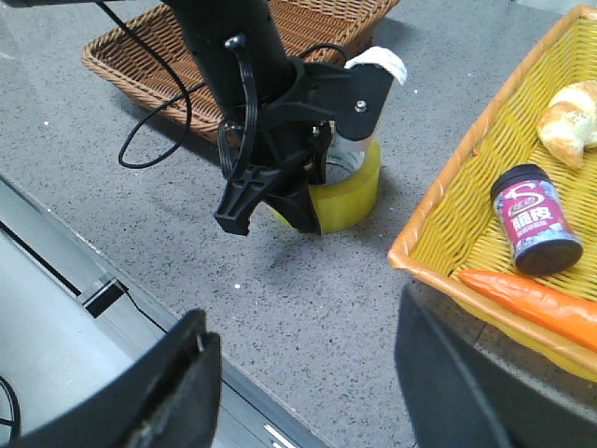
Give an estimate of the overall length of the small jar @ (546, 246). Reply in plain English. The overall length of the small jar @ (546, 246) works out to 8.7 cm.
